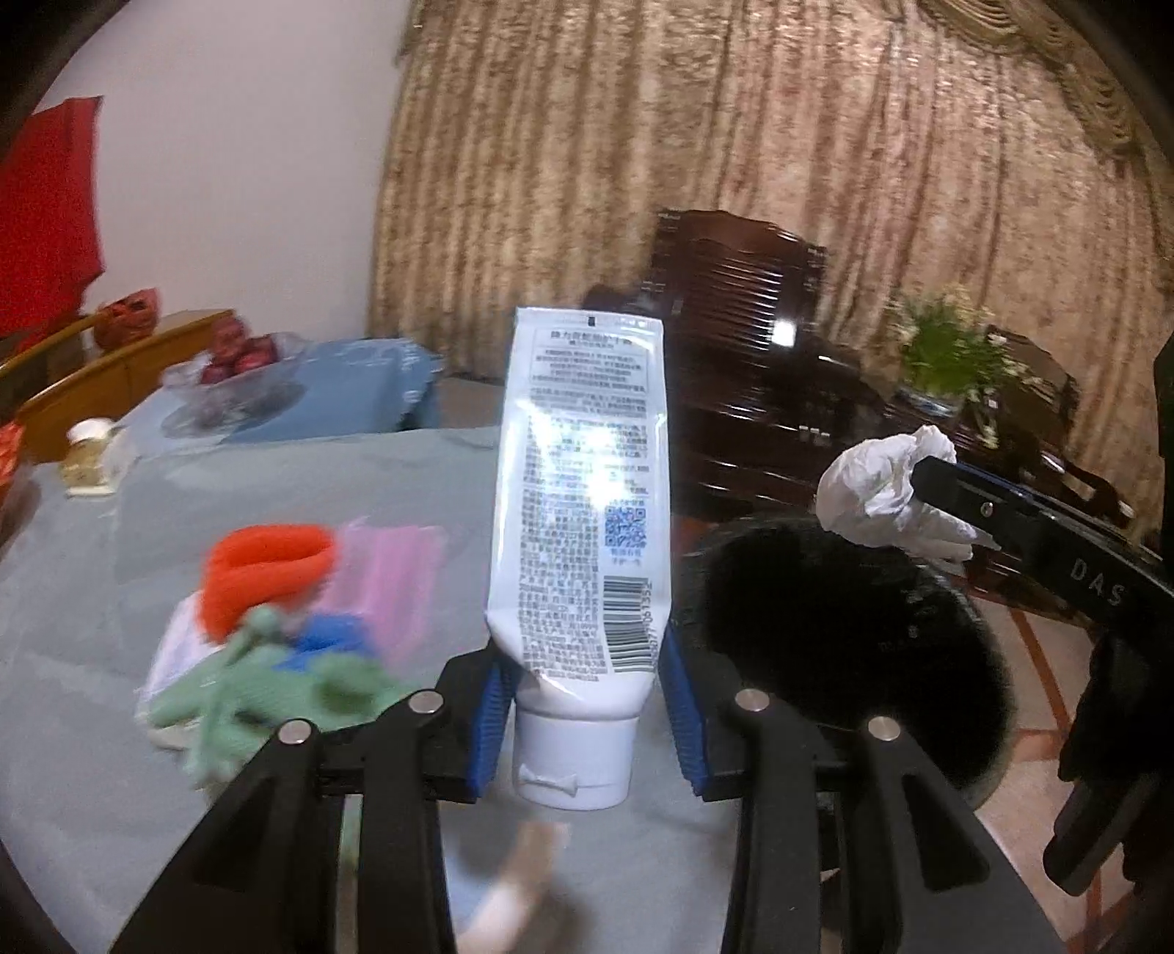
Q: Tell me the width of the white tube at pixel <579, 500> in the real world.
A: approximately 1.7 in
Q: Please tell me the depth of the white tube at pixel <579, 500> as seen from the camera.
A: approximately 4.2 in
